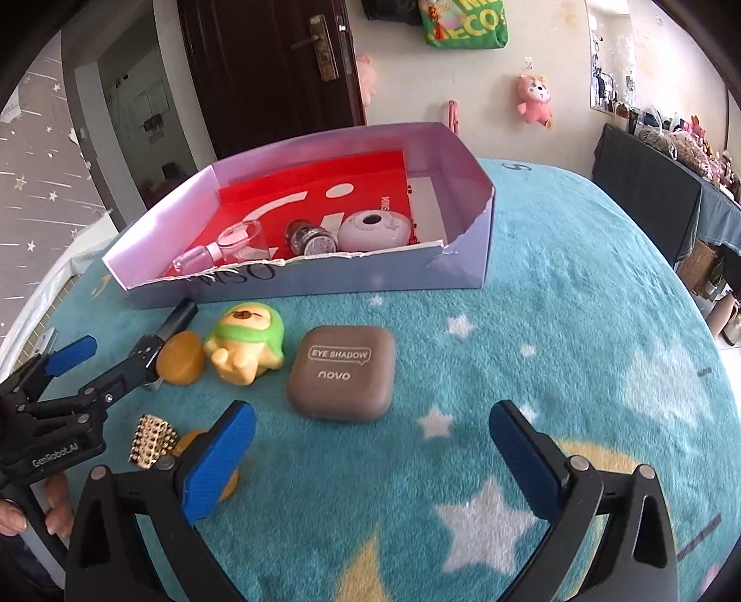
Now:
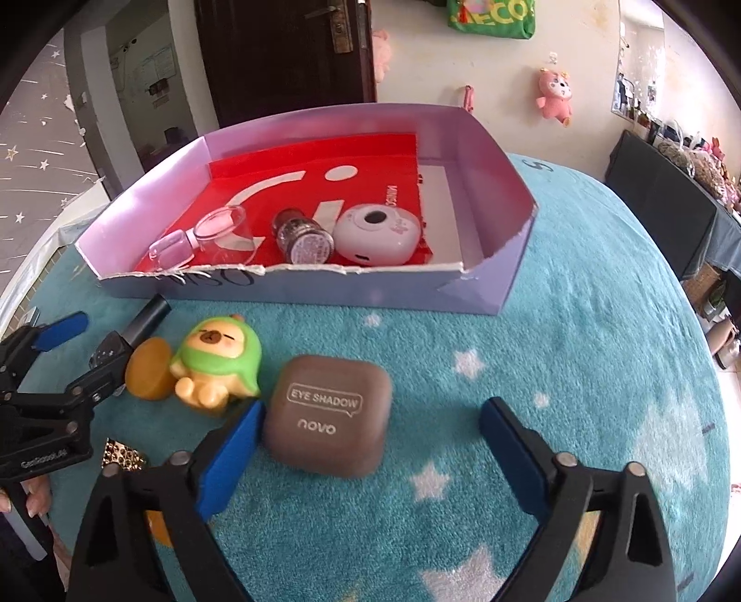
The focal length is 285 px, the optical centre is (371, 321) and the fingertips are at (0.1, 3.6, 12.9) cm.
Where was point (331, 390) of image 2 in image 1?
[344, 347]
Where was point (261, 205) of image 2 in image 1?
[271, 223]
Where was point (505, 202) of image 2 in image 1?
[477, 195]
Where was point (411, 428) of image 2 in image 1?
[415, 378]
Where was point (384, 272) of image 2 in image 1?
[381, 254]
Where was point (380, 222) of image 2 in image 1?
[376, 222]
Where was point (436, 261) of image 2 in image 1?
[421, 242]
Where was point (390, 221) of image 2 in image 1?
[384, 221]
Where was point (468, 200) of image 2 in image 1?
[452, 203]
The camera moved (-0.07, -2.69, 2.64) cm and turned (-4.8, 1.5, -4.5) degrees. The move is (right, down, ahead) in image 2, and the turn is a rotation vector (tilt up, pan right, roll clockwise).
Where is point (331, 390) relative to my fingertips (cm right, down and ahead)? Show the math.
Same point in image 1: (344, 347)
Lens distortion: small
Without the rotation = (344, 347) rotated by (4.8, -1.5, 4.5) degrees = (336, 321)
Shift in y = 321 - 390 = -69 px
Pixels from centre = 321 - 321 = 0 px
Depth = (focal length × move down - pixels from centre × move ahead) / shift = (285 × (-2.69) - 0 × 2.64) / (-69) = (-766.65 - 0) / (-69) = -766.65 / (-69) = 11.1 cm
Right of the camera = (x - centre x) × depth / focal length = (331 - 371) × 11.1 / 285 = -1.6 cm
Down from the camera = (y - centre y) × depth / focal length = (390 - 321) × 11.1 / 285 = 2.7 cm
From the fingertips = (right, down, depth) - fingertips = (-1.6, 2.7, 11.1) - (0.1, 3.6, 12.9) = (-1.7, -0.9, -1.8) cm
Between the fingers? maybe
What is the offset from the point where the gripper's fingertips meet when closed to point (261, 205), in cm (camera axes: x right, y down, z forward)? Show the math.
Same point in image 1: (271, 223)
Lens distortion: too large to triangulate
Depth by eye ≈ 23.6 cm
Right of the camera ≈ -10.2 cm
Down from the camera ≈ -10.8 cm
From the fingertips = (right, down, depth) - fingertips = (-10.2, -10.8, 23.6) - (0.1, 3.6, 12.9) = (-10.3, -14.4, 10.7) cm
Between the fingers? no
